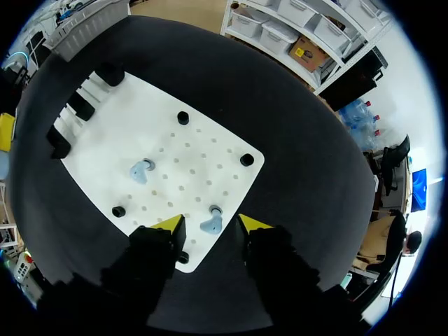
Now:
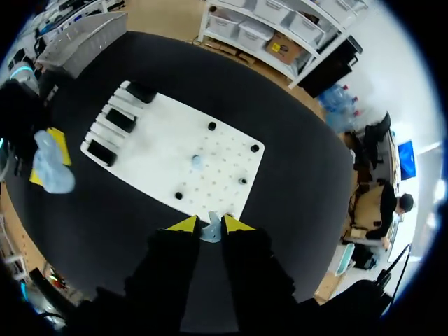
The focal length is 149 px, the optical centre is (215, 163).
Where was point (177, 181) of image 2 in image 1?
[121, 192]
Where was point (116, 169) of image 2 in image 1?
[68, 161]
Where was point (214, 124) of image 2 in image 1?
[186, 115]
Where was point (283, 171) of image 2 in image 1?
[288, 199]
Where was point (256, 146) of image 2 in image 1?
[249, 157]
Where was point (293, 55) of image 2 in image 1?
[317, 62]
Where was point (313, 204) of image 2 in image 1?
[321, 246]
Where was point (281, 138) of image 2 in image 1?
[292, 149]
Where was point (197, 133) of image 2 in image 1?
[160, 127]
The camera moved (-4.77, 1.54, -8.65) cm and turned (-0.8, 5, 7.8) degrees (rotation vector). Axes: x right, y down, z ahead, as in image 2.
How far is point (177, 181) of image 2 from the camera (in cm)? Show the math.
In image 1: (121, 192)
Lens distortion: too large to triangulate
Estimated depth: about 21.1 cm
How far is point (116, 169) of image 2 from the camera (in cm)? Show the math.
In image 1: (68, 161)
Lens distortion: too large to triangulate
Estimated depth: about 19.3 cm
